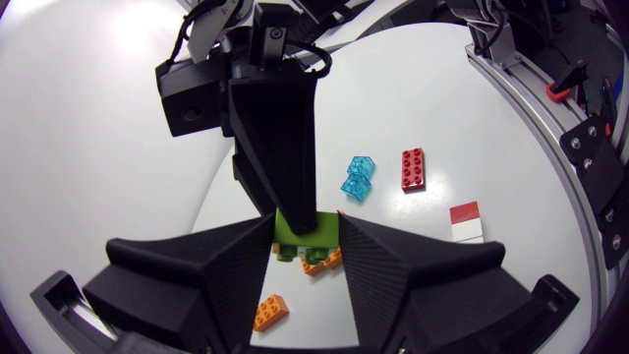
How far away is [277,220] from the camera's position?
105mm

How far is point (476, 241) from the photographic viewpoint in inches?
5.91

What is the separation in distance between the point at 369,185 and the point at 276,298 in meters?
0.21

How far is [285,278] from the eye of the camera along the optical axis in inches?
12.11

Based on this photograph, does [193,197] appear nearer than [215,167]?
Yes

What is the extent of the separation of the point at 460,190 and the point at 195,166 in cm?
82.3

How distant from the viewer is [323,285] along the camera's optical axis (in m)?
0.26

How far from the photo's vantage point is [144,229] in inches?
21.36

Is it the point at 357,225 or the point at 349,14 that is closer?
the point at 357,225

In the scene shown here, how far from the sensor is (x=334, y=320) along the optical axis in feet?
0.72

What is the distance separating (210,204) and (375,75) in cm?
62.5

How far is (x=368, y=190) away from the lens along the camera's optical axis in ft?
1.05

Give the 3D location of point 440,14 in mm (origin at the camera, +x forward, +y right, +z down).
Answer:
(791, 694, -739)

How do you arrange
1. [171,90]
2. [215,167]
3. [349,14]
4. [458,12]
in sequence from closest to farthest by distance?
[171,90], [458,12], [215,167], [349,14]

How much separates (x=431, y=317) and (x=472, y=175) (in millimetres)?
264

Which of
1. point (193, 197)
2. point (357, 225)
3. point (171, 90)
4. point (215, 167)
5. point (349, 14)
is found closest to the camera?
point (357, 225)

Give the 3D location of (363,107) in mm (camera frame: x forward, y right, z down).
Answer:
(466, 129, -114)

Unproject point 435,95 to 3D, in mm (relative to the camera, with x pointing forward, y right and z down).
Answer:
(340, 237, -116)

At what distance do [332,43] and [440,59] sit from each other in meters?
0.70

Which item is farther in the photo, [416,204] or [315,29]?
[315,29]

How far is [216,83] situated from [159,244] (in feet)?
0.42

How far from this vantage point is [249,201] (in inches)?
20.67

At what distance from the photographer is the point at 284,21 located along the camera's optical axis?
9.3 cm
